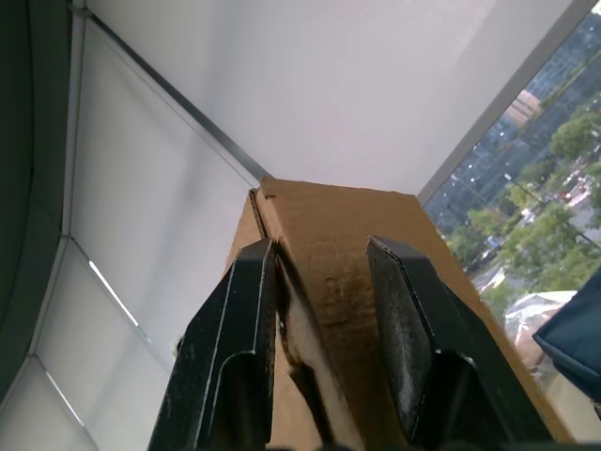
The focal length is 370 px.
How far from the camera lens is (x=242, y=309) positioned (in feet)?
0.224

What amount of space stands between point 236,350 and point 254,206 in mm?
65

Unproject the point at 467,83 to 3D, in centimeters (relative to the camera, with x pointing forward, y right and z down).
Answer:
(76.2, 35.0, -29.8)

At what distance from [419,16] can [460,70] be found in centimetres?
14.5

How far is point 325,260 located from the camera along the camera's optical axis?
4.13 inches

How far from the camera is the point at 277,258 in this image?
105mm

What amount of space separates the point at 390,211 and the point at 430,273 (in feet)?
0.211

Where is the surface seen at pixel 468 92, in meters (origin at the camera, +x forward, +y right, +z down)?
(0.767, 0.354, -0.280)

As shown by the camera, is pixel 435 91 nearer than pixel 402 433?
No

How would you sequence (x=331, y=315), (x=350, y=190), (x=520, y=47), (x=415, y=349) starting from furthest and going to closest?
1. (x=520, y=47)
2. (x=350, y=190)
3. (x=331, y=315)
4. (x=415, y=349)

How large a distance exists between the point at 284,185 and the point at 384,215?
0.042m

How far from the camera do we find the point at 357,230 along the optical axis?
12.0cm

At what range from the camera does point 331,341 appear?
0.089 m

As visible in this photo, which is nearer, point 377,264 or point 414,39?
point 377,264

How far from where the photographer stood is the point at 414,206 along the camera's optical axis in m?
0.150

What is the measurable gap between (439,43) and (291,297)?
2.718 feet

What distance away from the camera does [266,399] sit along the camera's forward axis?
6.6cm

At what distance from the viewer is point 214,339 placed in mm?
63

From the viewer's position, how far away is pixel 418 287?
2.80 inches

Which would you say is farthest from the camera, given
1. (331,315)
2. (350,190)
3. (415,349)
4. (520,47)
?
(520,47)

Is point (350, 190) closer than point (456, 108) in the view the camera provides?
Yes

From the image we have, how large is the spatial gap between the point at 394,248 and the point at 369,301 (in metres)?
0.021

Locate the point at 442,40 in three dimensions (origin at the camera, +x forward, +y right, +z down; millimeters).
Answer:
(759, 298, -386)
